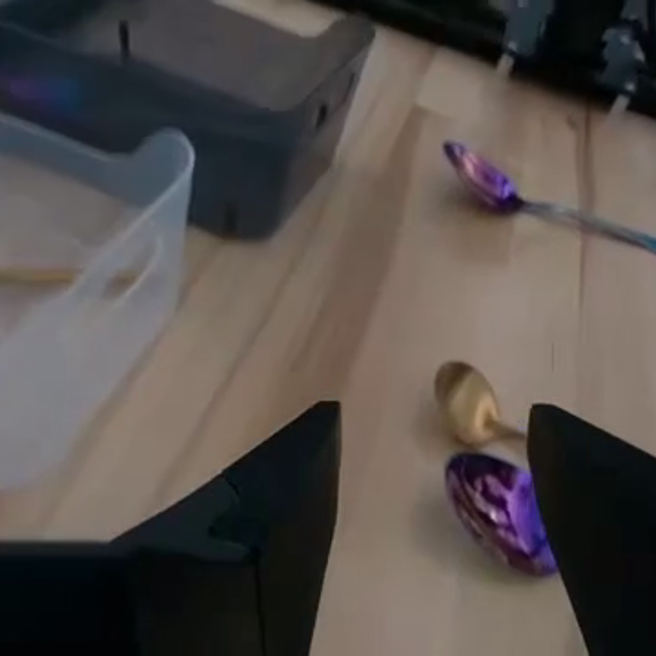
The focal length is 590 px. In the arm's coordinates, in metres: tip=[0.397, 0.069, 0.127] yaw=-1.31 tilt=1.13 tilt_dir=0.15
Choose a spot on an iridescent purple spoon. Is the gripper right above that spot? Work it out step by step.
Iridescent purple spoon: pixel (489, 483)
Spot straight below the gripper: (338, 652)
Gap right in the picture ≈ 0.050 m
Gap up in the picture ≈ 0.054 m
Picture right, in the arm's axes = (cos(yaw), sin(yaw)) = (cos(-1.31), sin(-1.31)) = (0.258, -0.966)
Picture up, in the arm's axes = (-sin(yaw), cos(yaw)) = (0.966, 0.258)
Move = gap right × picture right + gap up × picture up = 0.050 × (0.258, -0.966) + 0.054 × (0.966, 0.258) = (0.065, -0.034) m
New position = tip + move = (0.397, 0.069) + (0.065, -0.034) = (0.462, 0.035) m
Length of the move = √(0.065² + (-0.034)²) = 0.073 m
Lined up (within 0.02 m)? 0.073 ≥ 0.02, so no
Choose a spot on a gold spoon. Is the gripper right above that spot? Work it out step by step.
Gold spoon: pixel (465, 394)
Spot straight below the gripper: (338, 652)
Gap right in the picture ≈ 0.046 m
Gap up in the picture ≈ 0.100 m
Picture right, in the arm's axes = (cos(yaw), sin(yaw)) = (cos(-1.31), sin(-1.31)) = (0.258, -0.966)
Picture up, in the arm's axes = (-sin(yaw), cos(yaw)) = (0.966, 0.258)
Move = gap right × picture right + gap up × picture up = 0.046 × (0.258, -0.966) + 0.100 × (0.966, 0.258) = (0.108, -0.019) m
New position = tip + move = (0.397, 0.069) + (0.108, -0.019) = (0.505, 0.050) m
Length of the move = √(0.108² + (-0.019)²) = 0.110 m
Lined up (within 0.02 m)? 0.110 ≥ 0.02, so no
